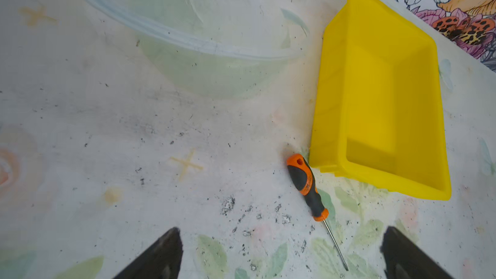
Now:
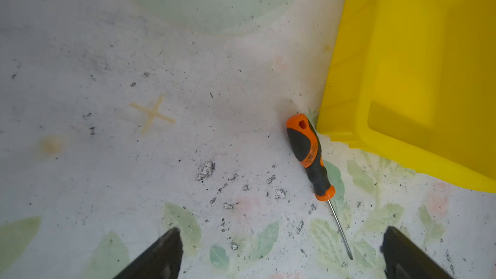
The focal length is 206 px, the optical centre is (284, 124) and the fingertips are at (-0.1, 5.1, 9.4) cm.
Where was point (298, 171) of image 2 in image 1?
[298, 199]
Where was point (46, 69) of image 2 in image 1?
[109, 137]
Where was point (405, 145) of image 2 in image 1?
[374, 170]
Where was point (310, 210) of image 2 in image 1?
[310, 231]
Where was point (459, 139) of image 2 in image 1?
[415, 162]
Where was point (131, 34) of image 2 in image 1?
[170, 105]
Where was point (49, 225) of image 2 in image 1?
[109, 262]
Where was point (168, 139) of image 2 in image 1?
[199, 183]
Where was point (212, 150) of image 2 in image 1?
[232, 188]
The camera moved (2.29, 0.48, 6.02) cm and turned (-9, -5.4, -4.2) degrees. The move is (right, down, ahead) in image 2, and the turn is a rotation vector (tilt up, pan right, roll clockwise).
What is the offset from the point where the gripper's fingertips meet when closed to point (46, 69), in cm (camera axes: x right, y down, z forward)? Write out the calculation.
Match in image 1: (109, 137)
Lens distortion: small
Without the rotation = (109, 137) rotated by (9, 5.4, 4.2) degrees = (140, 93)
Parallax in x = 140 - 46 = 94 px
Pixels from centre = 140 - 284 = -144 px
Depth = (focal length * move right - pixels from centre * move ahead) / parallax = (206 * 2.29 - (-144) * 6.02) / 94 = (471.74 - (-866.88)) / 94 = 1338.62 / 94 = 14.2 cm
Right of the camera ~ -16.5 cm
Down from the camera ~ -3.6 cm
From the fingertips = (right, down, depth) - fingertips = (-16.5, -3.6, 14.2) - (-0.1, 5.1, 9.4) = (-16.4, -8.7, 4.8) cm
Between the fingers? no
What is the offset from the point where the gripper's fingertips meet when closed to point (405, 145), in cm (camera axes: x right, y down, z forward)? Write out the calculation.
Match in image 1: (374, 170)
Lens distortion: small
Without the rotation = (374, 170) rotated by (9, 5.4, 4.2) degrees = (393, 146)
Parallax in x = 393 - 405 = -12 px
Pixels from centre = 393 - 284 = 109 px
Depth = (focal length * move right - pixels from centre * move ahead) / parallax = (206 * 2.29 - 109 * 6.02) / (-12) = (471.74 - 656.18) / (-12) = -184.44 / (-12) = 15.4 cm
Right of the camera ~ 9.1 cm
Down from the camera ~ 1.4 cm
From the fingertips = (right, down, depth) - fingertips = (9.1, 1.4, 15.4) - (-0.1, 5.1, 9.4) = (9.2, -3.7, 6.0) cm
Between the fingers? no
